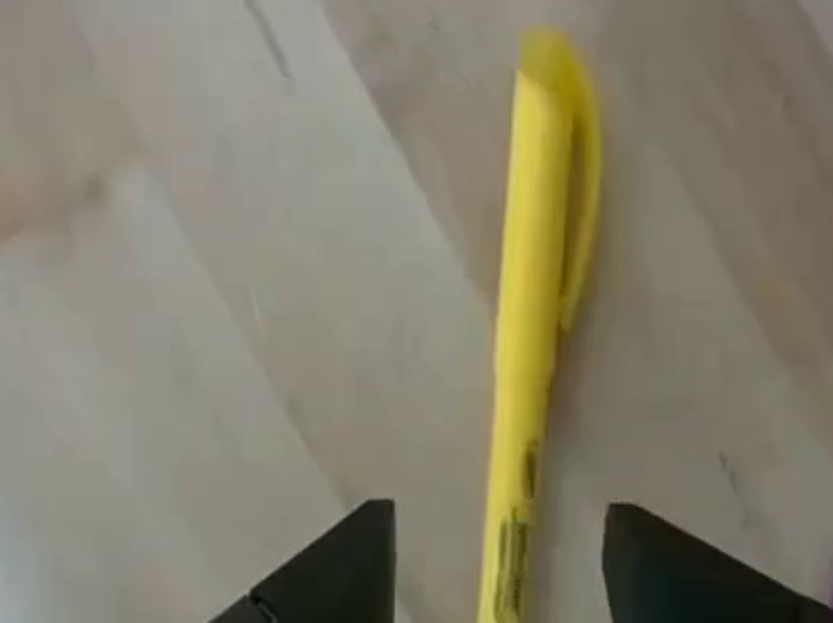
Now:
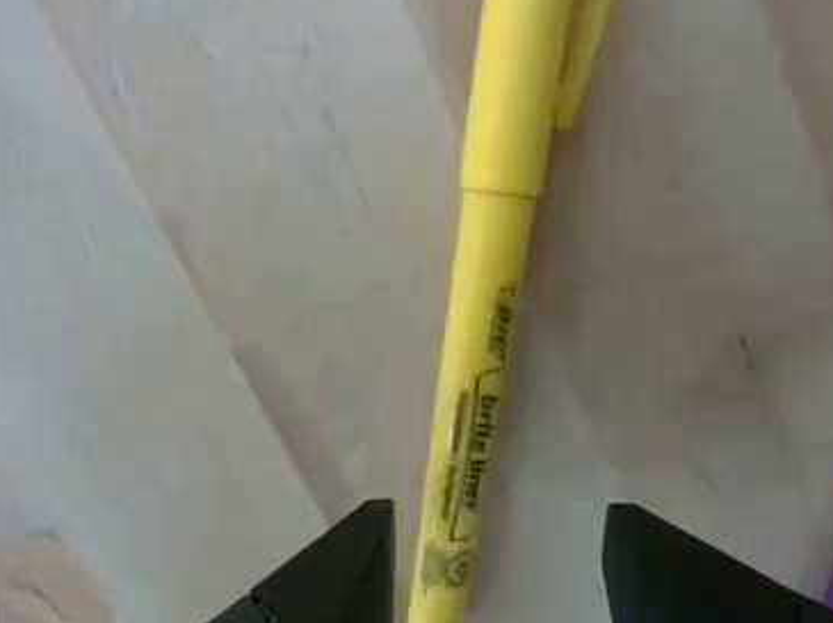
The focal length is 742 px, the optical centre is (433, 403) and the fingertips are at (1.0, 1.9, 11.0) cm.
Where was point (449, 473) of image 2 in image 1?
[497, 584]
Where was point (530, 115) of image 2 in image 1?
[542, 320]
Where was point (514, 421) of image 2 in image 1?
[546, 544]
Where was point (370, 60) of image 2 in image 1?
[433, 294]
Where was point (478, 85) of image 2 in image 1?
[503, 301]
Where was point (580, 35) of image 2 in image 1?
[572, 259]
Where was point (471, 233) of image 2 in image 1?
[503, 406]
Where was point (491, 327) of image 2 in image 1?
[522, 471]
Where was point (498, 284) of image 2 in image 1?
[525, 439]
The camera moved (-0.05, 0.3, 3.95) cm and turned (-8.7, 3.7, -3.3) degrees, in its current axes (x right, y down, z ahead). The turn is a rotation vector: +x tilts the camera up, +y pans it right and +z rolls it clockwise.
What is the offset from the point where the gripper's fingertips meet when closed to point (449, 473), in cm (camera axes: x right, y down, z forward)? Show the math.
Same point in image 1: (497, 584)
Lens distortion: small
With the camera's turn undone = (497, 584) rotated by (8.7, -3.7, 3.3) degrees = (441, 470)
Disparity in x = 441 - 449 = -8 px, too small to triangulate
Estimated depth ~ 11.7 cm
Right of the camera = (x - centre x) * depth / focal length = (449 - 433) * 11.7 / 742 = 0.3 cm
Down from the camera = (y - centre y) * depth / focal length = (473 - 403) * 11.7 / 742 = 1.1 cm
From the fingertips = (right, down, depth) - fingertips = (0.3, 1.1, 11.7) - (1.0, 1.9, 11.0) = (-0.7, -0.8, 0.7) cm
Between the fingers? maybe
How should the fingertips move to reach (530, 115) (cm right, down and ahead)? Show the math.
Same point in image 1: (542, 320)
Lens distortion: small
With the camera's turn undone = (542, 320) rotated by (8.7, -3.7, 3.3) degrees = (504, 209)
Disparity in y = 209 - 115 = 94 px
Pixels from centre = 209 - 403 = -194 px
Depth = (focal length * move down - pixels from centre * move ahead) / disparity = (742 * 0.3 - (-194) * 3.95) / 94 = (222.6 - (-766.3)) / 94 = 988.9 / 94 = 10.5 cm
Right of the camera = (x - centre x) * depth / focal length = (530 - 433) * 10.5 / 742 = 1.4 cm
Down from the camera = (y - centre y) * depth / focal length = (115 - 403) * 10.5 / 742 = -4.1 cm
From the fingertips = (right, down, depth) - fingertips = (1.4, -4.1, 10.5) - (1.0, 1.9, 11.0) = (0.4, -6.0, -0.5) cm
Between the fingers? no
